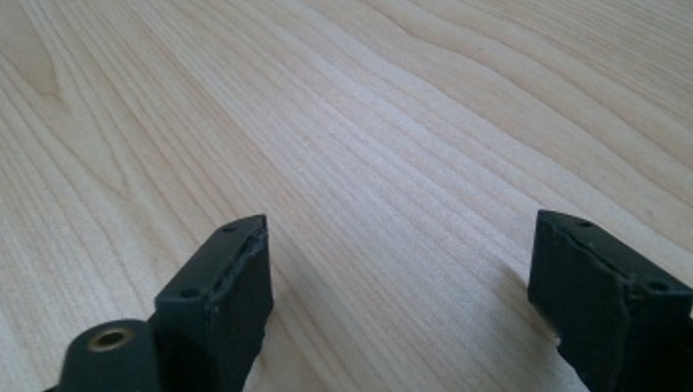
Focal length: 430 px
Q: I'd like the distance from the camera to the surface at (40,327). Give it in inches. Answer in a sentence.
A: Seen from the camera, the surface at (40,327) lies at a depth of 4.2 inches.
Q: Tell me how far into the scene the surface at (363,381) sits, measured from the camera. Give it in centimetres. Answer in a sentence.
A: The z-distance from the camera to the surface at (363,381) is 9.6 centimetres.
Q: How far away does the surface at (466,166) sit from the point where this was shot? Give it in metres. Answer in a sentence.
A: The distance from the camera to the surface at (466,166) is 0.125 metres.
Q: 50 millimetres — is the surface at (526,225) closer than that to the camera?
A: nope
